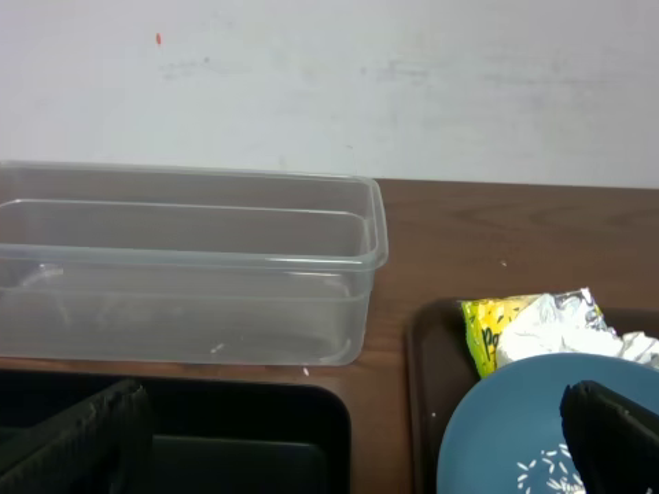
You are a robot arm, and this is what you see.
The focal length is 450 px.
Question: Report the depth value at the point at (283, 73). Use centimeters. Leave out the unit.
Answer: 55.2

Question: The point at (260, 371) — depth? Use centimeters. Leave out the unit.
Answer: 32.0

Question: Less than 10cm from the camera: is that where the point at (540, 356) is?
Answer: Nope

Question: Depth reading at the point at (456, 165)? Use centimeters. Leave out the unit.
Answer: 60.8

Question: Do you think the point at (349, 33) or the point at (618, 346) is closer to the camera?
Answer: point at (618, 346)

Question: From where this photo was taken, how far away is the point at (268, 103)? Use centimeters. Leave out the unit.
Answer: 57.1

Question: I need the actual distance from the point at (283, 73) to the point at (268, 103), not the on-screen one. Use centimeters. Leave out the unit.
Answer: 4.2

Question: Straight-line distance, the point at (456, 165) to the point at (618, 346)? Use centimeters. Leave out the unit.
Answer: 35.3

